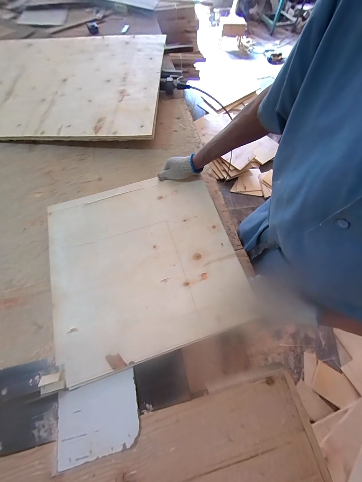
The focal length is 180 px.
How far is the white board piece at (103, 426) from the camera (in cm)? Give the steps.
Edge pixels: (132, 368), (58, 472)
Real size ≈ 27.4 cm
Size in the image = √((132 - 58)² + (472 - 368)²) = 128 px
Depth = focal length · real size / size in the image = 180 · 27.4 / 128 = 38.5 cm
